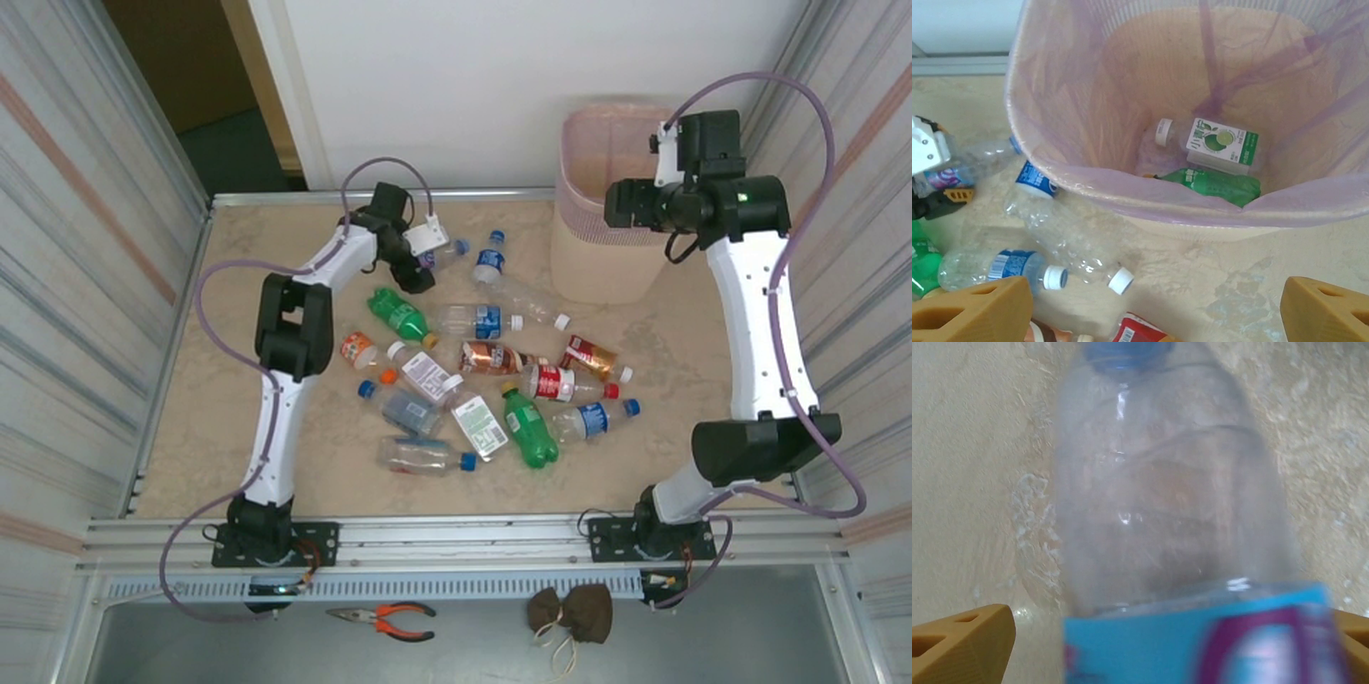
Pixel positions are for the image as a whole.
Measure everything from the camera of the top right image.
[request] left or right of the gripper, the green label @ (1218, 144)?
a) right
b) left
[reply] a) right
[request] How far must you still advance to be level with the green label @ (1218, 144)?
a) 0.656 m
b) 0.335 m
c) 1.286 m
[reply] b) 0.335 m
